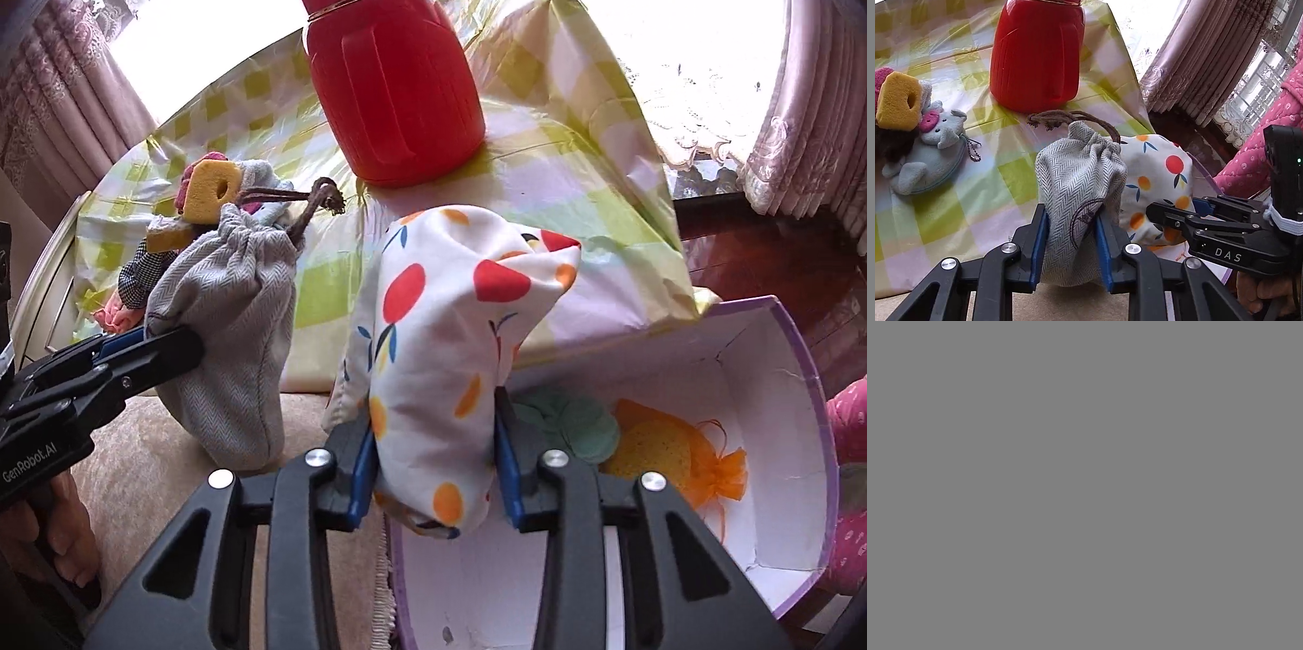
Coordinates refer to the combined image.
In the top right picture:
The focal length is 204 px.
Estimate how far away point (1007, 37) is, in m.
0.213
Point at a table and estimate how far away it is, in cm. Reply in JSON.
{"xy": [908, 220], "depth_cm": 15.8}
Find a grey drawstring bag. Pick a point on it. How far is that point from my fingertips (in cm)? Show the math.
Where the fingertips would meet: at (1068, 209), depth: about 13.1 cm
Grey drawstring bag: at (1080, 173), depth: about 11.0 cm
Ahead = object depth - fingertip depth = 11.0 - 13.1 = -2.1 cm
Right of the fingertips: about 0.6 cm
Down from the fingertips: about -2.5 cm
Straight-line distance = sqrt(ahead^2 + right^2 + down^2) = sqrt((-2.1)^2 + 0.6^2 + (-2.5)^2) = 3.3 cm
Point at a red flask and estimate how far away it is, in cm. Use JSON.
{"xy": [1040, 41], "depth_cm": 21.3}
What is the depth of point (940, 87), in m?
0.292
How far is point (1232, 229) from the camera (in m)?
0.100
